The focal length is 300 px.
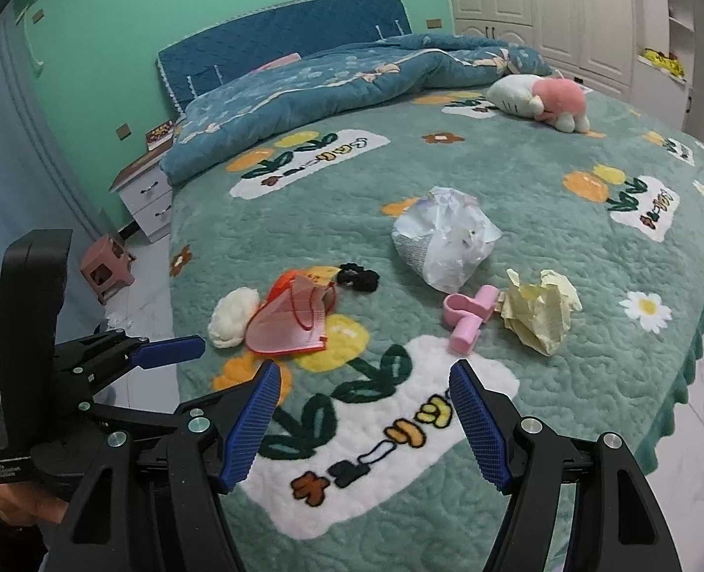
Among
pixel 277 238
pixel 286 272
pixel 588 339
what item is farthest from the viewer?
pixel 277 238

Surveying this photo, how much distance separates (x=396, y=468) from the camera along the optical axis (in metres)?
0.20

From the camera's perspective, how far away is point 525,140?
503 mm

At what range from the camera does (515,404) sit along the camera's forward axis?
20.4cm

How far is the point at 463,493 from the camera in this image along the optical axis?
0.548 ft

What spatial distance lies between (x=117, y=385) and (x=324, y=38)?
230.6 cm

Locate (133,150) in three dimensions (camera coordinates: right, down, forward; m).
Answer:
(-1.442, -0.886, 1.462)

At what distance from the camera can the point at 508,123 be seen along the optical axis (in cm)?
58.0

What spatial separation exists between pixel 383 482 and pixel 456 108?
851 mm

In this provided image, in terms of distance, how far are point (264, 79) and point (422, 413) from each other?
1407mm

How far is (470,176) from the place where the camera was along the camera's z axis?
443mm

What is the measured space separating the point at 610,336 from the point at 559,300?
0.301ft

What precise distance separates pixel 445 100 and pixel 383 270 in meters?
0.74

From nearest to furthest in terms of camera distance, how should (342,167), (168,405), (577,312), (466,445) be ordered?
(466,445), (577,312), (342,167), (168,405)

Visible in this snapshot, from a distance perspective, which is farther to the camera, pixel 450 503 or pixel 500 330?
pixel 500 330

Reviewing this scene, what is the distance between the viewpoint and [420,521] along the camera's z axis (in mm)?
161

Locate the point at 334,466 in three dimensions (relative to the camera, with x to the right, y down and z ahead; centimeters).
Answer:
(-1.5, 14.4, 21.2)

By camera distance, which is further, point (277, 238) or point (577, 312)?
point (277, 238)

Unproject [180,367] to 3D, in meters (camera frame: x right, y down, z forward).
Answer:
(-0.227, 0.107, 0.344)

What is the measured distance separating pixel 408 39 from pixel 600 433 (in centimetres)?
187.0

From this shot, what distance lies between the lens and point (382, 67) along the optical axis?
0.78m

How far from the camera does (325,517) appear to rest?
0.592ft

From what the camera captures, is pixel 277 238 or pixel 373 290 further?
pixel 277 238
